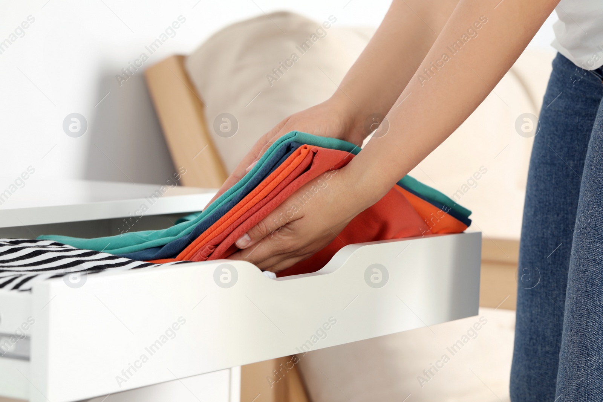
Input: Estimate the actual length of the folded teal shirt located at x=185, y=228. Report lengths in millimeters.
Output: approximately 361 mm
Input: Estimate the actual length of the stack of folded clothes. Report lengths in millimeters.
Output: approximately 367 mm
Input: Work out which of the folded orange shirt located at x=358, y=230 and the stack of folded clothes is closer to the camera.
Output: the stack of folded clothes
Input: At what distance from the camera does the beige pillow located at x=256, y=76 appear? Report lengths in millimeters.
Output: approximately 1247 mm
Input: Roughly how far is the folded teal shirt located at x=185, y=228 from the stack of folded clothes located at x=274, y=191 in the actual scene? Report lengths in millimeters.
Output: approximately 93 mm
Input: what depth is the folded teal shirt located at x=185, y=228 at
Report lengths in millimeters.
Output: approximately 672 mm
